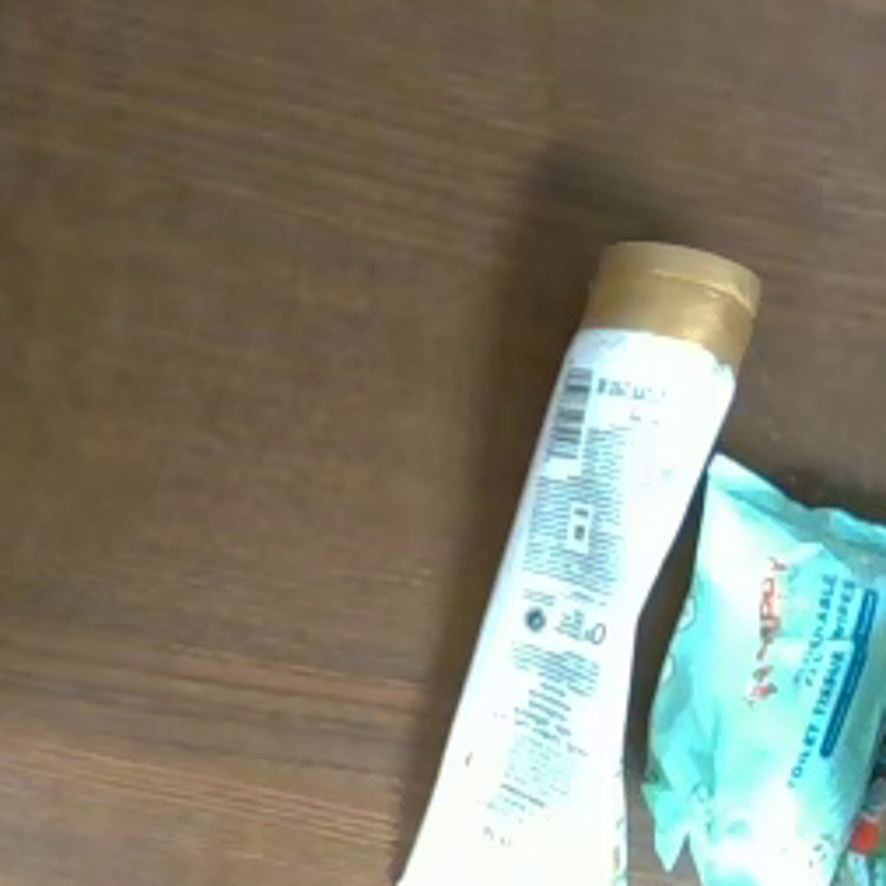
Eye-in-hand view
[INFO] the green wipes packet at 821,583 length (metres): 0.114
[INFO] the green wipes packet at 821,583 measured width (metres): 0.063
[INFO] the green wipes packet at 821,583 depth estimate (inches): 12.6
